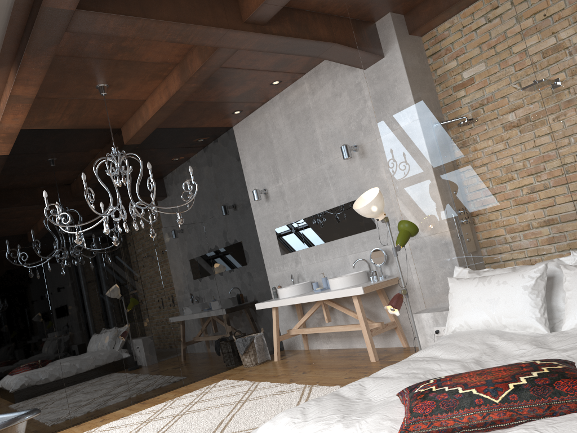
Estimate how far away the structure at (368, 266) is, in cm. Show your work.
Edge pixels: (352, 264), (373, 279)
Real span ≈ 28.5 cm
Span in pixels = √((373 - 352)² + (279 - 264)²) = 26 px
Focal length ≈ 500 px
Distance from the camera = focal length · real span / span in pixels = 500 · 28.5 / 26 = 548.1 cm
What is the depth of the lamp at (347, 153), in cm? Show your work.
Edge pixels: (340, 149), (358, 149)
Real span ≈ 19.6 cm
Span in pixels = 358 - 340 = 18 px
Distance from the camera = focal length · real span / span in pixels = 500 · 19.6 / 18 = 544.4 cm
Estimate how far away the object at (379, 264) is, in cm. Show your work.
Edge pixels: (383, 250), (380, 279)
Real span ≈ 31.9 cm
Span in pixels = √((383 - 380)² + (279 - 250)²) = 29 px
Distance from the camera = focal length · real span / span in pixels = 500 · 31.9 / 29 = 550.0 cm
